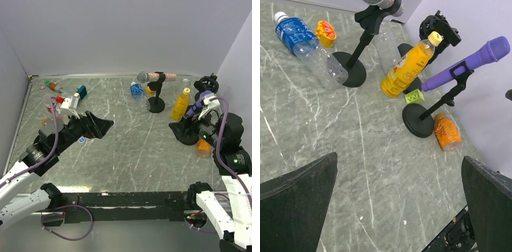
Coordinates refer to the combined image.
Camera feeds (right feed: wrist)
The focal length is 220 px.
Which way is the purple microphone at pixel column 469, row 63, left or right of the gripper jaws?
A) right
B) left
A
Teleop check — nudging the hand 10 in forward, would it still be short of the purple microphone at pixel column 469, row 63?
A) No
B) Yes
B
